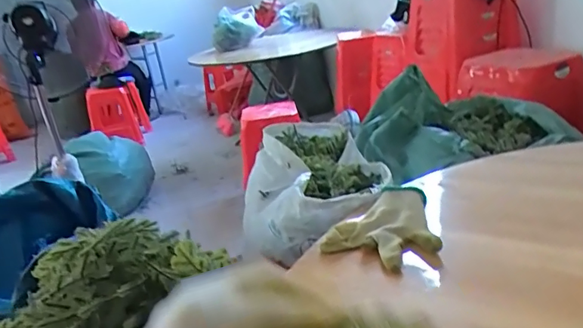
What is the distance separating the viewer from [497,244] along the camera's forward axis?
601 mm

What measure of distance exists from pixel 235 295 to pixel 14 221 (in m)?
0.85

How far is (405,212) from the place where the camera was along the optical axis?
63.8cm

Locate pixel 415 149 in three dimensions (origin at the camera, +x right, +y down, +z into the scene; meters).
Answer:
(0.314, -0.038, 1.196)

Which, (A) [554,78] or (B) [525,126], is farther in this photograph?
(A) [554,78]

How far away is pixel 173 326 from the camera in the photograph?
240mm

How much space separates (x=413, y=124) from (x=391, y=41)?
1.48 meters

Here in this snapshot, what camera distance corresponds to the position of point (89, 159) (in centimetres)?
242.8

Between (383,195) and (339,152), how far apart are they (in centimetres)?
33.9

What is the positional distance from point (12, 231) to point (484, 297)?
865 millimetres

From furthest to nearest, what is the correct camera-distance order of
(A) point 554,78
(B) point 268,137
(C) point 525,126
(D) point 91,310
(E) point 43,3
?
(E) point 43,3 > (A) point 554,78 > (C) point 525,126 > (B) point 268,137 > (D) point 91,310

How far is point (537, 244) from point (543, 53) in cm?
133.2

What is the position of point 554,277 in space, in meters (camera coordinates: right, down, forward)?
(0.290, 0.125, 0.518)

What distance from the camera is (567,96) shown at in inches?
57.66

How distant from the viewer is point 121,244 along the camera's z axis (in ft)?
1.66

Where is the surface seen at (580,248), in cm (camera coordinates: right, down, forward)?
(34.7, 10.1, 56.4)

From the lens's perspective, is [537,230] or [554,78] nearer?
[537,230]

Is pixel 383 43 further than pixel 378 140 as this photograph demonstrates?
Yes

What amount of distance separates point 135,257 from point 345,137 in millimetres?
607

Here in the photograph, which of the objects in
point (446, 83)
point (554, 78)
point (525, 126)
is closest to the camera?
point (525, 126)

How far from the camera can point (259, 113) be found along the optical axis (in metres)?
2.46

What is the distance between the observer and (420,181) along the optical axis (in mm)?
803

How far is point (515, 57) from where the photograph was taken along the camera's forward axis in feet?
5.62
